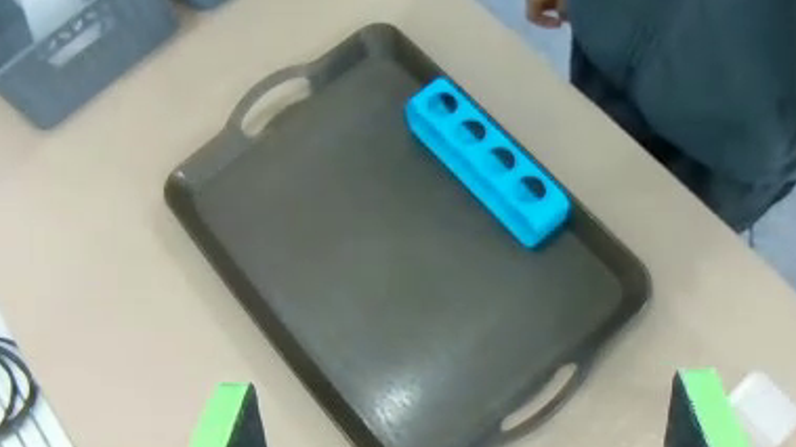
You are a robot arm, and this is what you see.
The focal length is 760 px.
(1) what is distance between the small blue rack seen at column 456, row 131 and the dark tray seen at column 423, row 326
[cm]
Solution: 17.4 centimetres
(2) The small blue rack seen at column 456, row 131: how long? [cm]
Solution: 17.5 centimetres
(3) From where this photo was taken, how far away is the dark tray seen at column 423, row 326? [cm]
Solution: 65.8 centimetres
